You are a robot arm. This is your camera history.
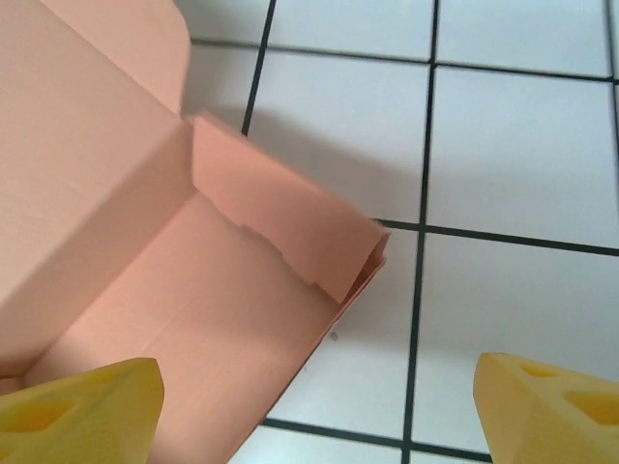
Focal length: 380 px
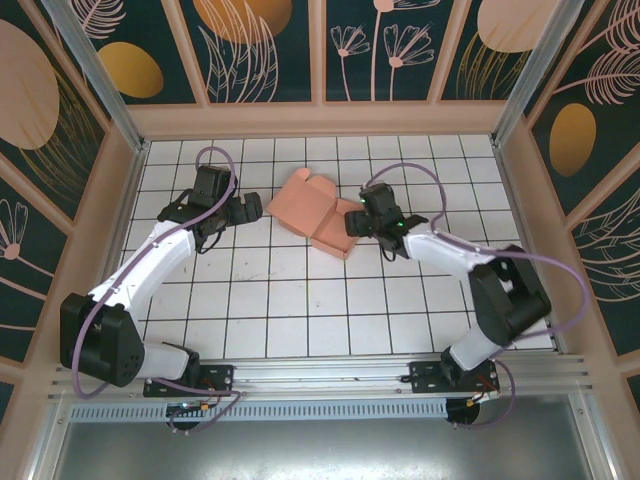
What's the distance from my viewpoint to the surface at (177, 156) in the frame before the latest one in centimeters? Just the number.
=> 17.1
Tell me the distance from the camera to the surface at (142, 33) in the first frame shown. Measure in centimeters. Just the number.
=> 15.1
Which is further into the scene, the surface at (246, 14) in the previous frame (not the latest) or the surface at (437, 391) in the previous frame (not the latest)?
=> surface at (246, 14) in the previous frame (not the latest)
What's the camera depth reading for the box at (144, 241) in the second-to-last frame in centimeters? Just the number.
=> 19.1
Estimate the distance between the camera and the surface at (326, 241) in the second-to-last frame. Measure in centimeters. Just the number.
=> 16.3
